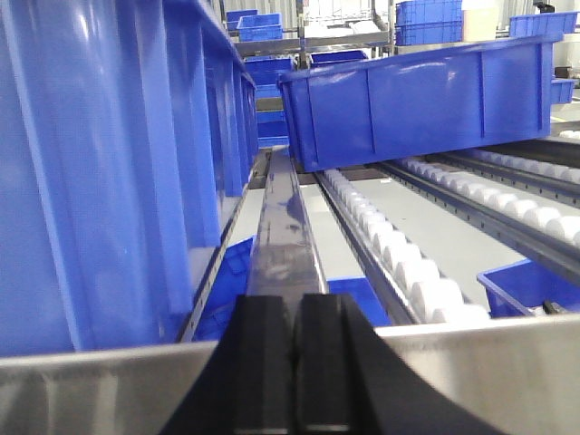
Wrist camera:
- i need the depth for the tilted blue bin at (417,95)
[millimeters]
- roughly 745 mm
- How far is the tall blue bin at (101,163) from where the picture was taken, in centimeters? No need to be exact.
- roughly 17 cm
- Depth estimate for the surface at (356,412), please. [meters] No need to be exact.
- roughly 0.08 m
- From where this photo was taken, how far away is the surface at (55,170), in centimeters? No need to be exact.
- roughly 17 cm
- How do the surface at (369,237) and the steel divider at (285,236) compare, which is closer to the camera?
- the steel divider at (285,236)
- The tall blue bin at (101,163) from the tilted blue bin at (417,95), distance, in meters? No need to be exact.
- roughly 0.66 m
